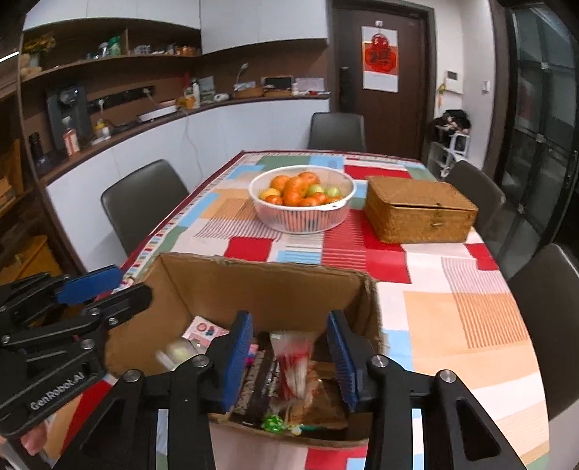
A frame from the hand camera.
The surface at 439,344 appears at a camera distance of 28cm.
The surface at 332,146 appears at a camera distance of 153cm.
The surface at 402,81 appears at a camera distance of 174cm.
